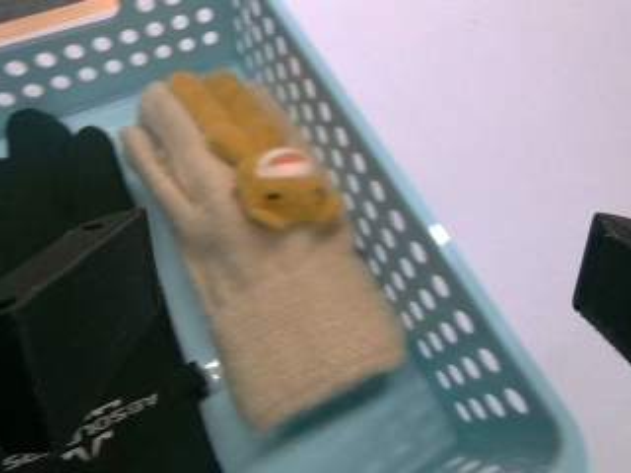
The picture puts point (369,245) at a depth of 20.1 cm.
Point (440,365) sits 18.2 cm from the camera.
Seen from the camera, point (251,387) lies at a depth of 16.9 cm.
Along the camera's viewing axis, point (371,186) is 17.8 cm out.
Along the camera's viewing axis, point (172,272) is 22.1 cm out.
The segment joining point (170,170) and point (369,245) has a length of 10.5 cm.
